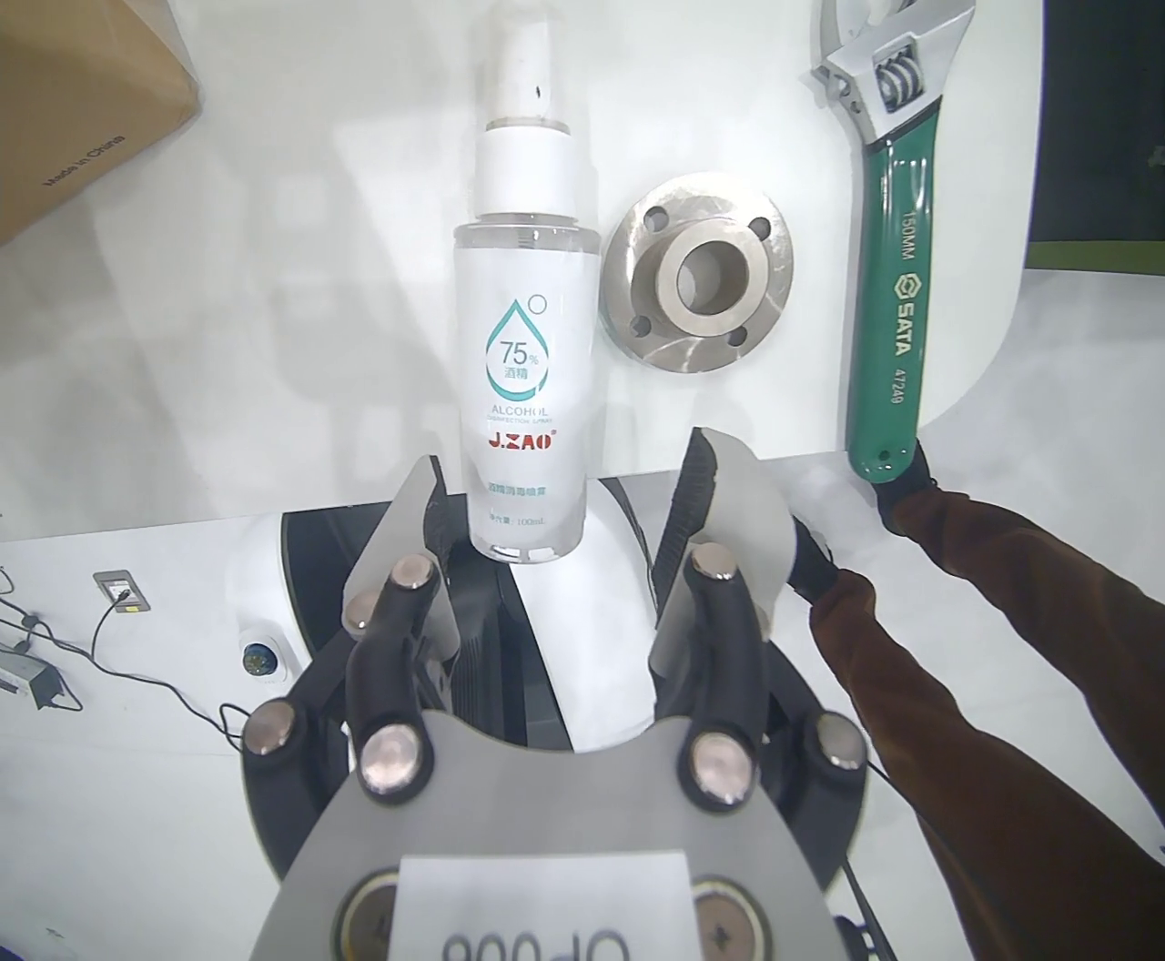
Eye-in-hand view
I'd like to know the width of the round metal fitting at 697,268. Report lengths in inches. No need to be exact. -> 2 in
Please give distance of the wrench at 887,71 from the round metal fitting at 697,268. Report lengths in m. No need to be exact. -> 0.07 m
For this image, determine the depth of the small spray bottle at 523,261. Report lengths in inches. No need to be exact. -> 4 in
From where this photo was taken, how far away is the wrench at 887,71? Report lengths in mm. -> 103 mm
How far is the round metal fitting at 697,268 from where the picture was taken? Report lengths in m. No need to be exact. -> 0.12 m
